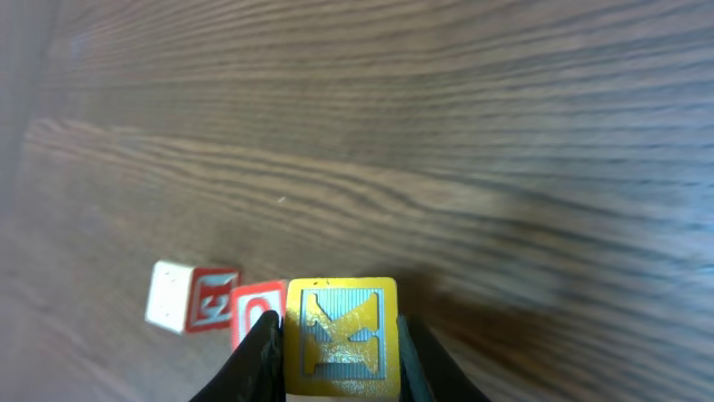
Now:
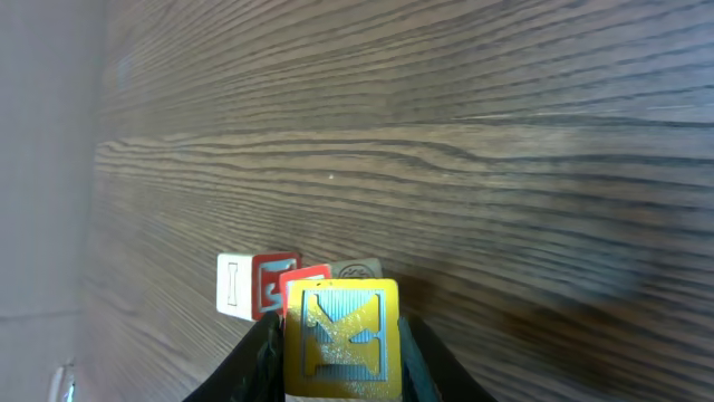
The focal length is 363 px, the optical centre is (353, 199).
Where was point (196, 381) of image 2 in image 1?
[110, 389]
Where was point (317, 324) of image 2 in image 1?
moved
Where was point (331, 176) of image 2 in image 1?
[282, 199]
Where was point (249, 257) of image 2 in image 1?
[189, 268]
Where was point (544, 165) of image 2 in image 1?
[473, 222]
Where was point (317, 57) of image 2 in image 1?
[284, 82]
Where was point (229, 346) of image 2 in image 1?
[154, 356]
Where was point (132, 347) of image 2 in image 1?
[38, 347]
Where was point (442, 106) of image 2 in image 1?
[393, 153]
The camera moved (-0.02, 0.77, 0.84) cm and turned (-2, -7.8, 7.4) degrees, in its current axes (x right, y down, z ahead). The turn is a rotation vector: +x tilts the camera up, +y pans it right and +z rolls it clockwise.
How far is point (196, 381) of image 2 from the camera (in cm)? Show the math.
Same point in image 1: (110, 389)
Lens distortion: small
With the camera's turn undone = (110, 389) rotated by (2, 7.8, -7.4) degrees = (202, 384)
Shift in x = 202 - 196 = 6 px, too small to triangulate
Depth by eye ~ 25.1 cm
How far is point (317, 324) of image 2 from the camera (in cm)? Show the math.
Same point in image 1: it moved, so can't triangulate
Depth by eye ~ 9.3 cm
